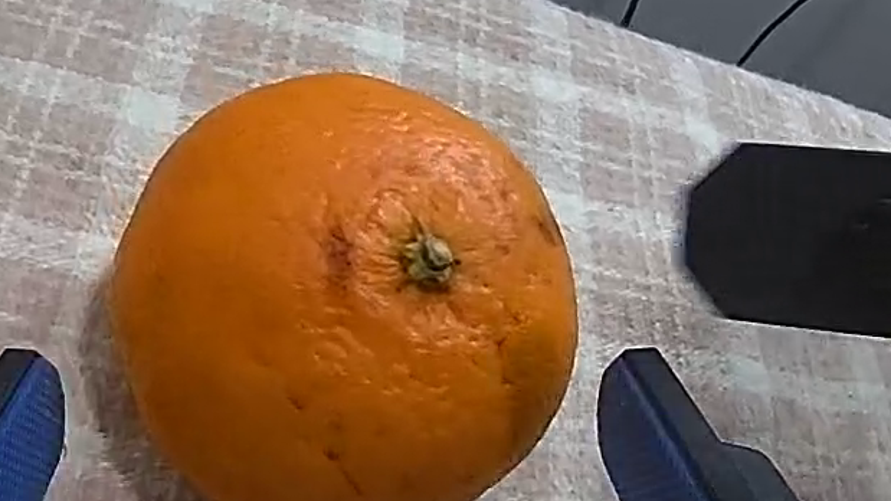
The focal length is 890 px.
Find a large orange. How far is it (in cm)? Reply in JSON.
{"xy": [344, 278], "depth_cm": 11.3}
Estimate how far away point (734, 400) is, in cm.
18.3
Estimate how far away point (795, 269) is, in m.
0.084
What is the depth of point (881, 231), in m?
0.079
